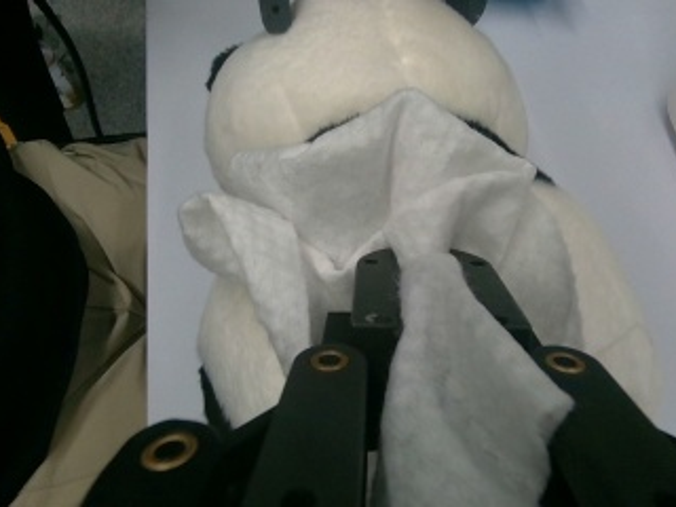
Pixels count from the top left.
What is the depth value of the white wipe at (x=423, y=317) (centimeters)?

Roughly 8.0 cm.

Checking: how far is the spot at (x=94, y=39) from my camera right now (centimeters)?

Close to 133.0 cm.

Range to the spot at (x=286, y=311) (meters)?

Approximately 0.101 m.

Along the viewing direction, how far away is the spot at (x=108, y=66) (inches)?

50.5 in or so.

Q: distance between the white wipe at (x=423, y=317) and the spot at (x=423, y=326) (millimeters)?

roughly 2 mm

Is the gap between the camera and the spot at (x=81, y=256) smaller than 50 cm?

yes

